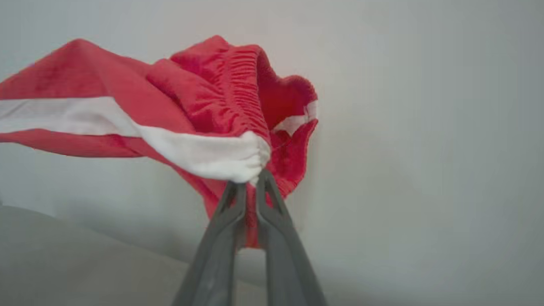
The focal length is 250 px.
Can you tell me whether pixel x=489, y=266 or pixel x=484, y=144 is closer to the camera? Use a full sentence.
When pixel x=489, y=266 and pixel x=484, y=144 are compared by distance to the camera, the closer is pixel x=484, y=144.

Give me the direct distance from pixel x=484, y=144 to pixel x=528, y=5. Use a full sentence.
Going straight from pixel x=484, y=144 to pixel x=528, y=5 covers 12.3 centimetres.

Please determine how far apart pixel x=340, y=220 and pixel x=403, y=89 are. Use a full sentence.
A straight line from pixel x=340, y=220 to pixel x=403, y=89 would be 19.3 centimetres long.

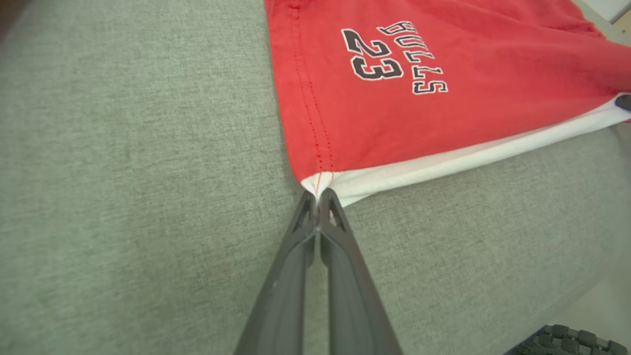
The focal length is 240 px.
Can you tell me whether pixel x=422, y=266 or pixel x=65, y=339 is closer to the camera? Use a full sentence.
When pixel x=422, y=266 and pixel x=65, y=339 are compared by distance to the camera, the closer is pixel x=65, y=339.

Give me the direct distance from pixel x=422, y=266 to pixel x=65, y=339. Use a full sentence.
Going straight from pixel x=422, y=266 to pixel x=65, y=339 covers 13.2 centimetres.

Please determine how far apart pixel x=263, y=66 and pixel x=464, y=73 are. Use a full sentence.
A straight line from pixel x=263, y=66 to pixel x=464, y=73 would be 12.4 centimetres long.

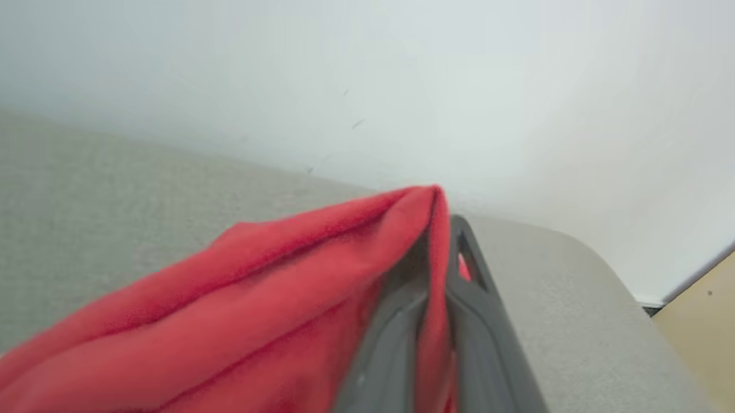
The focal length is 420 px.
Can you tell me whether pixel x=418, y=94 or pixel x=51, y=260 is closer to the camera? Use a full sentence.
When pixel x=418, y=94 and pixel x=51, y=260 are compared by distance to the camera, the closer is pixel x=51, y=260.

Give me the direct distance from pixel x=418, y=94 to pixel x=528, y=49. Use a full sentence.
Going straight from pixel x=418, y=94 to pixel x=528, y=49 covers 15.8 centimetres.

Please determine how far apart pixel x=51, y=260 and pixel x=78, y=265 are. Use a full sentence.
A straight line from pixel x=51, y=260 to pixel x=78, y=265 would be 1.2 centimetres long.

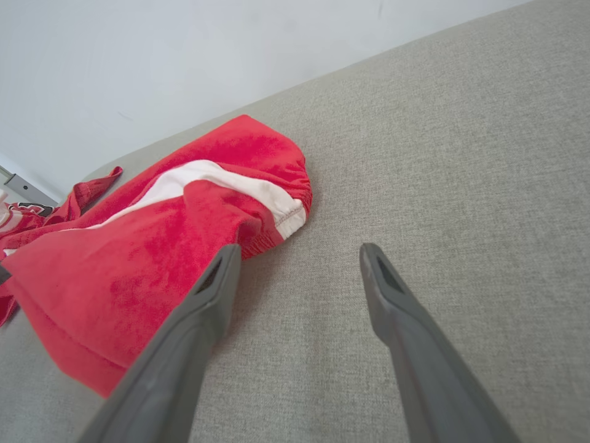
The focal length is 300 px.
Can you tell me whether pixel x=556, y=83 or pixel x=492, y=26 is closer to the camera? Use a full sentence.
When pixel x=556, y=83 and pixel x=492, y=26 are compared by distance to the camera, the closer is pixel x=556, y=83.

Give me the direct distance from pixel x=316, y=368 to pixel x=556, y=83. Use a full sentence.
Going straight from pixel x=316, y=368 to pixel x=556, y=83 covers 21.5 centimetres.

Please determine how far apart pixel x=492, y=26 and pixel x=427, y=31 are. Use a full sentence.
A straight line from pixel x=492, y=26 to pixel x=427, y=31 would be 21.0 centimetres long.

